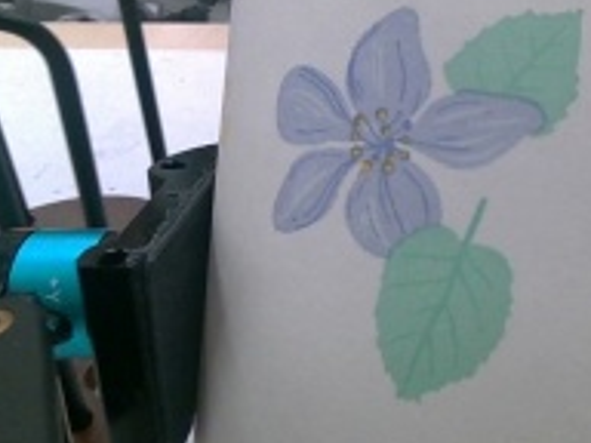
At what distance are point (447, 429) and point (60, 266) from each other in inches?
1.62

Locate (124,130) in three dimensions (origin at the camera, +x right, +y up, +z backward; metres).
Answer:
(-0.099, 0.054, -0.409)

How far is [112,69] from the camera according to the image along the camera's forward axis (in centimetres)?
49.5

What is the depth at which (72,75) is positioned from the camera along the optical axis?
0.624ft

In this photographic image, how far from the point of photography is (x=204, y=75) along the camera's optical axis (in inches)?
18.73

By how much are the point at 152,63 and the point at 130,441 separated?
1.509 feet

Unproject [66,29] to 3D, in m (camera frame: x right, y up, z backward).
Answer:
(-0.190, 0.162, -0.579)

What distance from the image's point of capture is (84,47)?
1.761ft

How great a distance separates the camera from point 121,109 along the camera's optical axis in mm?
435

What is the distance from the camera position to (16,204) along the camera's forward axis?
0.571ft

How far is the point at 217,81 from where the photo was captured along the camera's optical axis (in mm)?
468

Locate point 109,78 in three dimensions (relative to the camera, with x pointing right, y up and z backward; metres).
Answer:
(-0.128, 0.100, -0.480)

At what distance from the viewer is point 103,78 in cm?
48.0

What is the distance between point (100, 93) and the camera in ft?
1.506
